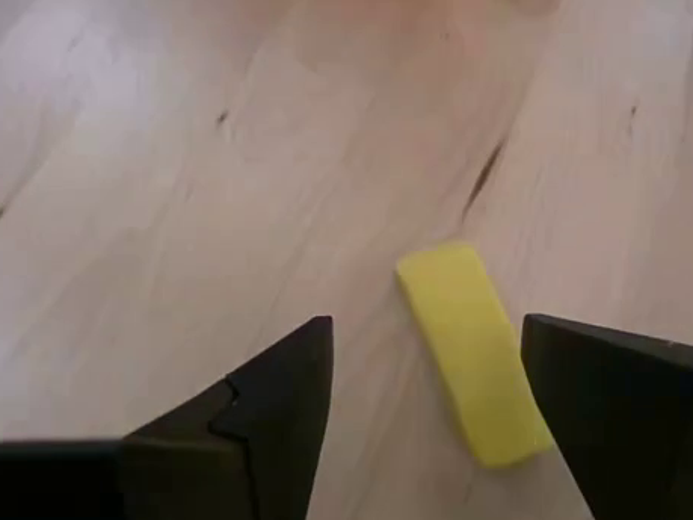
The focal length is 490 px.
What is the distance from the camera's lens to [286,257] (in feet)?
0.48

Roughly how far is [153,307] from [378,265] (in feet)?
0.22

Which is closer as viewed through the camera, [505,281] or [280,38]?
[505,281]

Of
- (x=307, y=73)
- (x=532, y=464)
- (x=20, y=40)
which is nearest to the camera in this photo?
(x=532, y=464)

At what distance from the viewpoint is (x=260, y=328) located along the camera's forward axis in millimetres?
140

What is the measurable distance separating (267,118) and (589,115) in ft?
0.35

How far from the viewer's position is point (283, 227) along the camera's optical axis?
0.15 m

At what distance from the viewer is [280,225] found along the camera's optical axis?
152 millimetres

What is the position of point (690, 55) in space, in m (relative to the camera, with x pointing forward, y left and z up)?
(0.156, -0.117, 0.070)

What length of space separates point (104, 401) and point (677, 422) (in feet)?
0.44

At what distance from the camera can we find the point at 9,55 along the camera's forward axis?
19.2 centimetres

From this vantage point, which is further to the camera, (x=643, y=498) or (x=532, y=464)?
(x=532, y=464)

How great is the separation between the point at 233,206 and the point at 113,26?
96 mm

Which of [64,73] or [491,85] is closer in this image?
[491,85]

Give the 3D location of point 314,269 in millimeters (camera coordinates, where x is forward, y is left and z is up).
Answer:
(145, 9, -3)

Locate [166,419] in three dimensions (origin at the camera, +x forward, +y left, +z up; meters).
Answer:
(0.068, 0.024, -0.021)

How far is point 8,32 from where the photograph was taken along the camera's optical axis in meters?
0.20

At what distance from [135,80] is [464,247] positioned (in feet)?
0.43

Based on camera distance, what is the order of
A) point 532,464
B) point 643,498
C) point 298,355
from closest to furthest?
1. point 643,498
2. point 298,355
3. point 532,464

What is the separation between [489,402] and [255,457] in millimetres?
72

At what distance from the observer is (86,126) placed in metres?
0.17

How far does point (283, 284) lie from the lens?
0.474 ft

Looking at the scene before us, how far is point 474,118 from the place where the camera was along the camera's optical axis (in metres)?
0.16
